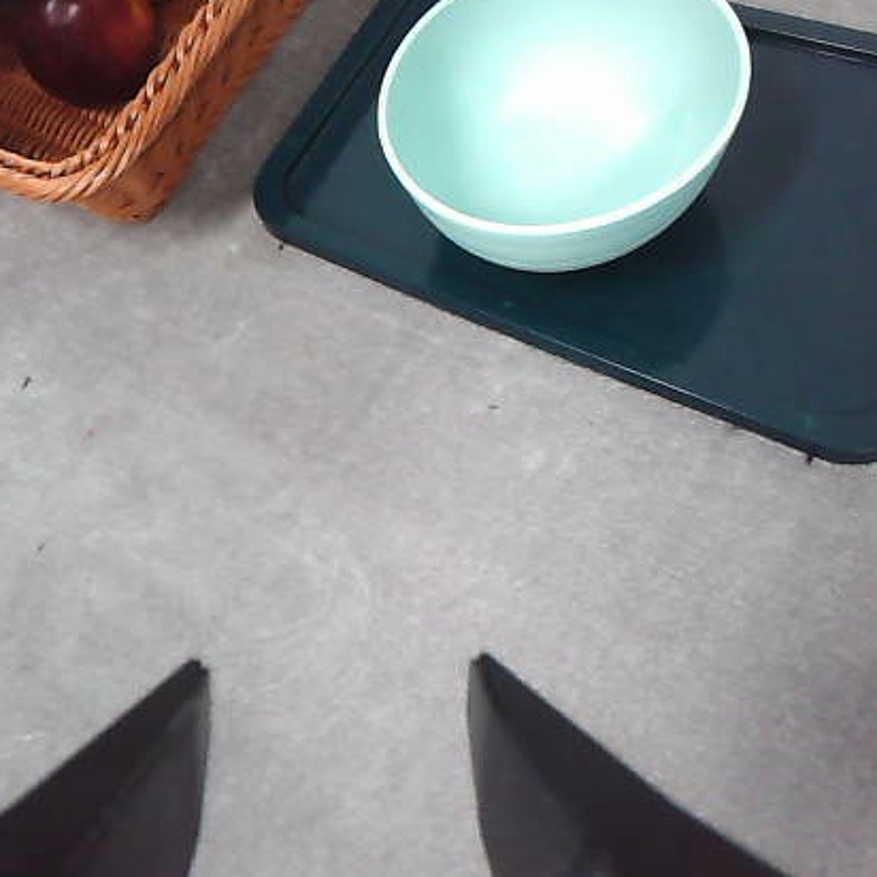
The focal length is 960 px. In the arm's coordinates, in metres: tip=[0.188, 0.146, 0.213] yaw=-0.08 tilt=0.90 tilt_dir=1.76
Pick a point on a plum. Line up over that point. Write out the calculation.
Plum: at (88, 35)
Where the gripper would land: (534, 849)
Gap right in the picture ≈ -0.149 m
Gap up in the picture ≈ 0.318 m
Picture right, in the arm's axes = (cos(yaw), sin(yaw)) = (cos(-0.08), sin(-0.08)) = (0.997, -0.080)
Picture up, in the arm's axes = (-sin(yaw), cos(yaw)) = (0.080, 0.997)
Move = gap right * picture right + gap up * picture up = -0.149 * (0.997, -0.080) + 0.318 * (0.080, 0.997) = (-0.123, 0.329) m
Target = tip + move = (0.188, 0.146) + (-0.123, 0.329) = (0.065, 0.475) m
Distance to move = sqrt((-0.123)^2 + 0.329^2) = 0.351 m
Lined up before moving (within 0.02 m)? 0.351 >= 0.02, so no
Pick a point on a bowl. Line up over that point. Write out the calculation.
Bowl: at (563, 98)
Where the gripper would land: (534, 849)
Gap right in the picture ≈ 0.039 m
Gap up in the picture ≈ 0.268 m
Picture right, in the arm's axes = (cos(yaw), sin(yaw)) = (cos(-0.08), sin(-0.08)) = (0.997, -0.080)
Picture up, in the arm's axes = (-sin(yaw), cos(yaw)) = (0.080, 0.997)
Move = gap right * picture right + gap up * picture up = 0.039 * (0.997, -0.080) + 0.268 * (0.080, 0.997) = (0.060, 0.264) m
Target = tip + move = (0.188, 0.146) + (0.060, 0.264) = (0.248, 0.410) m
Distance to move = sqrt(0.060^2 + 0.264^2) = 0.271 m
Lined up before moving (within 0.02 m)? 0.271 >= 0.02, so no
